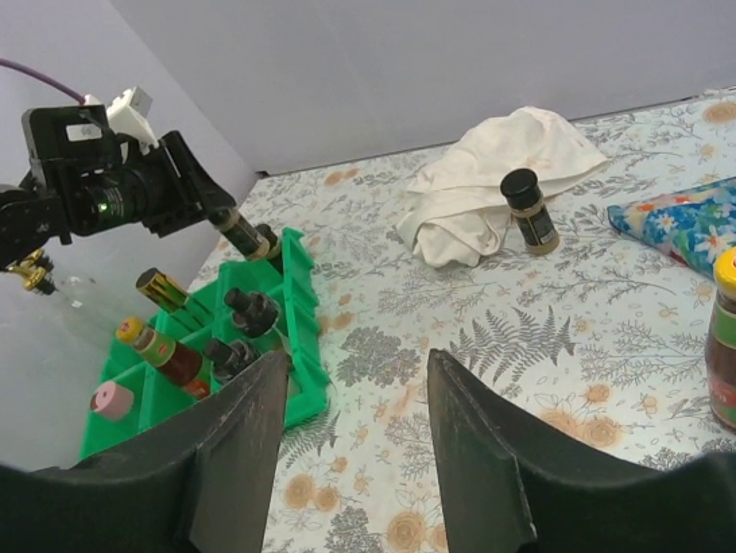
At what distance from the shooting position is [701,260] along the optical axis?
510 mm

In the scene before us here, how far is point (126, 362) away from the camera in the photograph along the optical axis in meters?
0.857

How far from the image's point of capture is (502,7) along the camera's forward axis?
71.2 cm

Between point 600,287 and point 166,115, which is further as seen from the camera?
point 166,115

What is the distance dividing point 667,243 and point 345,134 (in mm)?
622

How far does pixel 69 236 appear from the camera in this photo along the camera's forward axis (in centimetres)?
48.7

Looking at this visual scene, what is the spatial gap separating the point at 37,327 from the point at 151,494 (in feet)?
3.078

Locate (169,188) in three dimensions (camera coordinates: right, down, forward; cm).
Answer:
(-22.0, -9.7, 58.4)

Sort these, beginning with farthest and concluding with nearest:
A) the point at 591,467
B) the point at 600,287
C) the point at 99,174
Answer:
1. the point at 600,287
2. the point at 99,174
3. the point at 591,467

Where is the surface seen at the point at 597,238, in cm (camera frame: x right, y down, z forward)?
(26.5, -4.4, 61.5)

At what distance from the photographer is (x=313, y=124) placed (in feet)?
3.327

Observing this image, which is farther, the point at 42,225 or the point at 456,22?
the point at 456,22

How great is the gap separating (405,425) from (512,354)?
0.142 meters

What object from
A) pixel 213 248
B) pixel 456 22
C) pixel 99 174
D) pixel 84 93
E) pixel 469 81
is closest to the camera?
pixel 99 174

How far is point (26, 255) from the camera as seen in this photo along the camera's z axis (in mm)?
466

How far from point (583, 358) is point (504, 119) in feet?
1.171

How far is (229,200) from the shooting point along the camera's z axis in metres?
0.654

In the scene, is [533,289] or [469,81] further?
[469,81]

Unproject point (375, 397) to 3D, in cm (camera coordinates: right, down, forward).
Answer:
(0.9, 14.4, 62.7)

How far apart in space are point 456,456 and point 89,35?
41.60 inches

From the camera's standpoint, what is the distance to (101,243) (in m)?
0.928

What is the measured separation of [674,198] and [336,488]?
0.486m

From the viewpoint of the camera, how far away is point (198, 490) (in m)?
0.068
